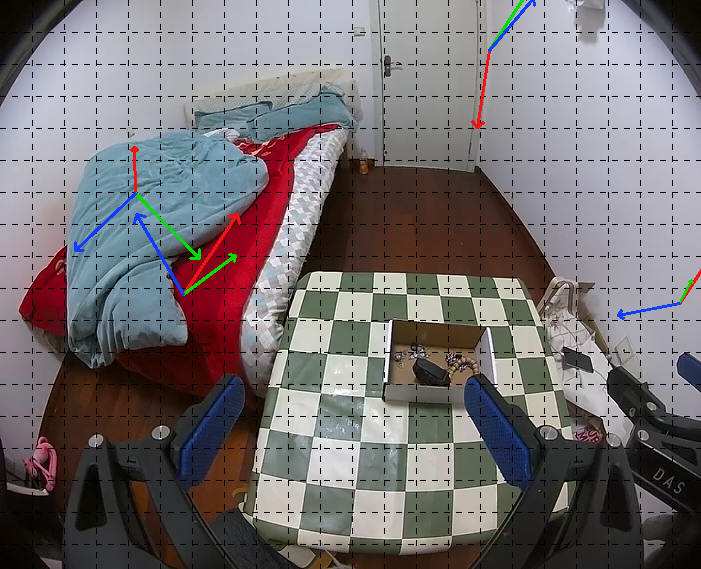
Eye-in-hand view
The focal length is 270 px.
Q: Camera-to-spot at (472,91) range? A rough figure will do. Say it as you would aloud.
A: One hundred fifty-eight centimetres.
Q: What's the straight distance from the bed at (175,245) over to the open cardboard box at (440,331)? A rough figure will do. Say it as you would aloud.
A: Sixty-five centimetres.
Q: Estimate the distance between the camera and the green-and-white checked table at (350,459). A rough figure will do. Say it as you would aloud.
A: Thirty-six centimetres.
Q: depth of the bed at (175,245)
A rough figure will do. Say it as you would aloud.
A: Fifty-seven centimetres.
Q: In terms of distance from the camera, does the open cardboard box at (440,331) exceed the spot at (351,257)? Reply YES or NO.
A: NO.
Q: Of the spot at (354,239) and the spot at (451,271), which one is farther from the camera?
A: The spot at (354,239).
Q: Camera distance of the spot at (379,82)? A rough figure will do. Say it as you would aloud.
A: One hundred sixty-four centimetres.
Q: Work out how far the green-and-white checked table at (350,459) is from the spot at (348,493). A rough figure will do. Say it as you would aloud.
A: Six centimetres.
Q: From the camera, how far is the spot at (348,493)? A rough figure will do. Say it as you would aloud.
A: Thirty-two centimetres.
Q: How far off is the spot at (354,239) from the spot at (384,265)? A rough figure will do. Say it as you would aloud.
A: Twenty-six centimetres.
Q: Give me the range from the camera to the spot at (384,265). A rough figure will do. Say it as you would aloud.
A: One hundred thirty-four centimetres.
